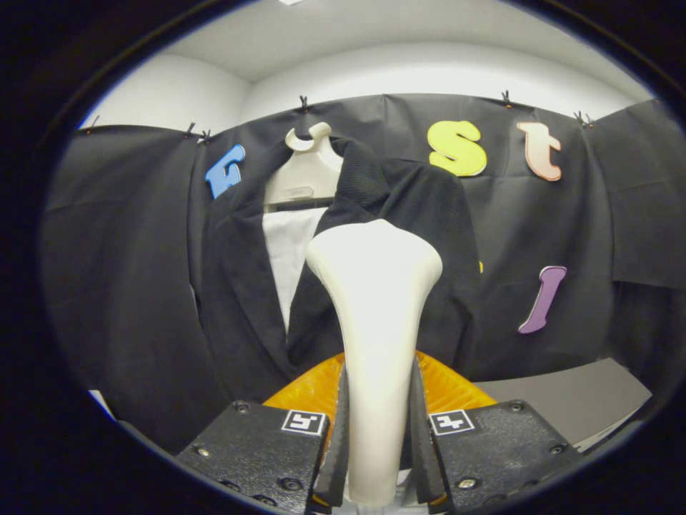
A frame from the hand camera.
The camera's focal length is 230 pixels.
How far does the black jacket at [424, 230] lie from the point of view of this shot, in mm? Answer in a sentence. From where the picture was taken, the black jacket at [424, 230] is about 234 millimetres away.
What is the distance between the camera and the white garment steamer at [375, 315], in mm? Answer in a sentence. In camera coordinates, the white garment steamer at [375, 315] has a depth of 123 millimetres.
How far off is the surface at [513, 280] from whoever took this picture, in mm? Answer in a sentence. The surface at [513, 280] lies at roughly 588 millimetres from the camera.
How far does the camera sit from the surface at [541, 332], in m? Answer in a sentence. Along the camera's viewing axis, the surface at [541, 332] is 0.576 metres out.
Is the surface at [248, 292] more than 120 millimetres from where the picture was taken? Yep.
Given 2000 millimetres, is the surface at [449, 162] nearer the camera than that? Yep.
